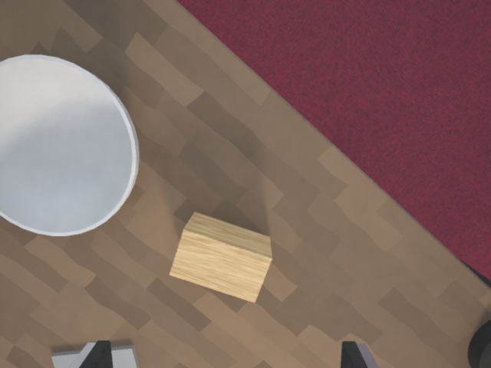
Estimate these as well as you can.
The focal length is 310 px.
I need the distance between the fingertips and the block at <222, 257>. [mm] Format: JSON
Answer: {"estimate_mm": 111}
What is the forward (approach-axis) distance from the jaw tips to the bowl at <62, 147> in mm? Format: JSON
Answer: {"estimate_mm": 158}
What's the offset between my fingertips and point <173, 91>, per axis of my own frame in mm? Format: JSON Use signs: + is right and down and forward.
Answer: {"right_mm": -58, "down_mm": -140, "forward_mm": 158}
